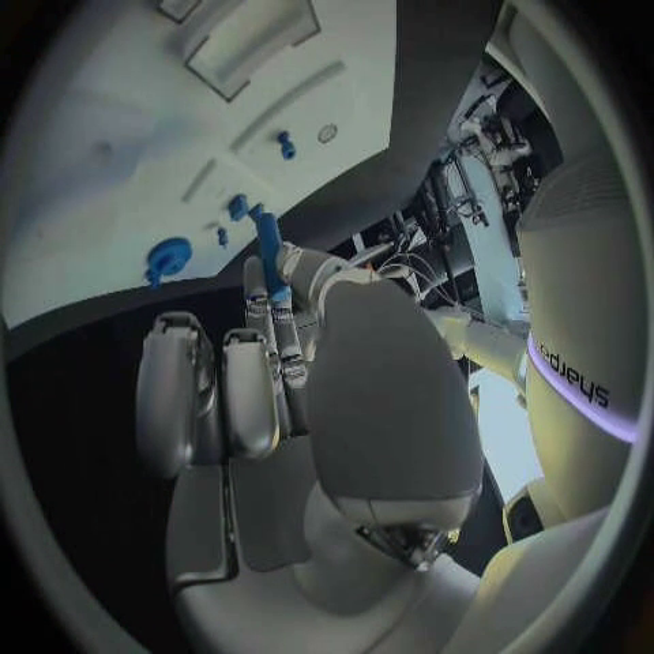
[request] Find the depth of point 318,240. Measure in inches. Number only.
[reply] 21.6
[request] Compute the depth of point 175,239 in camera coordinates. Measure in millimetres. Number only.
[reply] 179
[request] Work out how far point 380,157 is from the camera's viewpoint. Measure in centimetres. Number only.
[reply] 25.1
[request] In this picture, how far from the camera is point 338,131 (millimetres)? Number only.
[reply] 162
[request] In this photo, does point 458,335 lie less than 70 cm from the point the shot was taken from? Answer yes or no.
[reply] Yes
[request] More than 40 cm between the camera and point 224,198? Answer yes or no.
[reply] No
